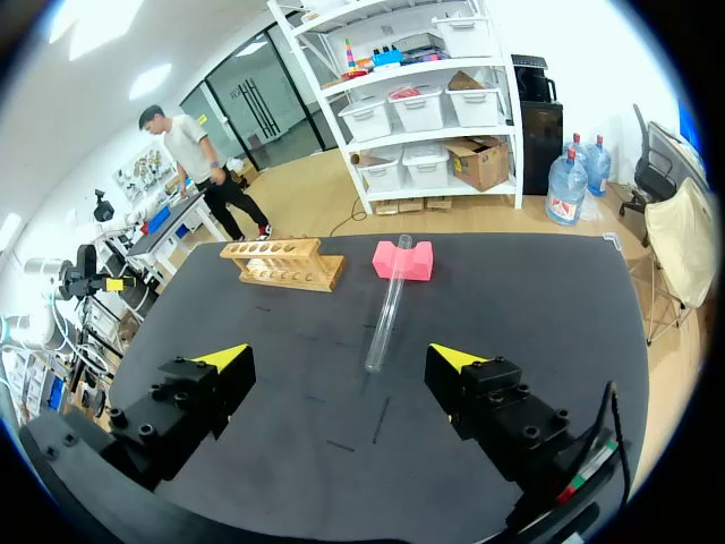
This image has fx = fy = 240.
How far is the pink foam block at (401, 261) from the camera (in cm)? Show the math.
Actual span ≈ 8.3 cm
Opposite edges: (373, 261), (432, 261)
Apparent span = 432 − 373 = 59 px
Distance from the camera = focal length × actual span / apparent span = 240 × 8.3 / 59 = 33.8 cm
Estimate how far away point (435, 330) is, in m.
0.276
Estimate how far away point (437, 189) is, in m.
1.472
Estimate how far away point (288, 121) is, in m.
3.295
